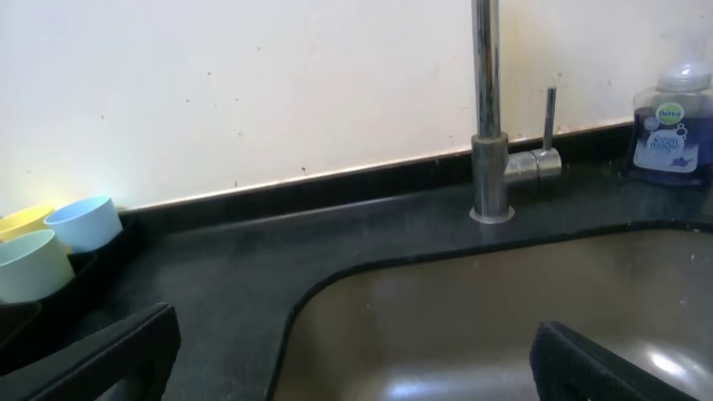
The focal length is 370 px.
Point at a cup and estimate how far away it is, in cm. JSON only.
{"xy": [85, 223], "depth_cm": 46.2}
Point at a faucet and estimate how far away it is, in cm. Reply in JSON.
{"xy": [501, 168], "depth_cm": 38.3}
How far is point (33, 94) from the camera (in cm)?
48.1
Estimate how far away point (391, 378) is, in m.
0.42
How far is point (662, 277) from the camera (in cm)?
36.9
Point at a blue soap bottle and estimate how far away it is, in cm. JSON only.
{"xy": [672, 140], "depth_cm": 38.8}
